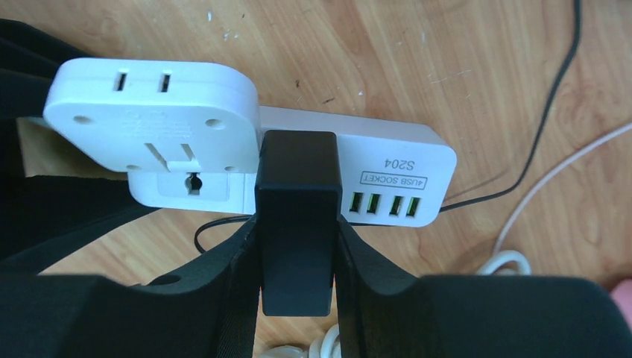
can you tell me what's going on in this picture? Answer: a gripper is holding a black block over a white power strip on a wooden surface, with some cables lying around.
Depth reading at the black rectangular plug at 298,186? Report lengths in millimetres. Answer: 109 mm
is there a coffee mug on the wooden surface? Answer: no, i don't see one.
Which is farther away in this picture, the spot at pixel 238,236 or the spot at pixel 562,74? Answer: the spot at pixel 562,74
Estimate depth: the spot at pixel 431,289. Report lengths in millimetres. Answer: 35 mm
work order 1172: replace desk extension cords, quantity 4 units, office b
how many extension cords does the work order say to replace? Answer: it says to replace 4 units.
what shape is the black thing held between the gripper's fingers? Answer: it's a rectangular block.
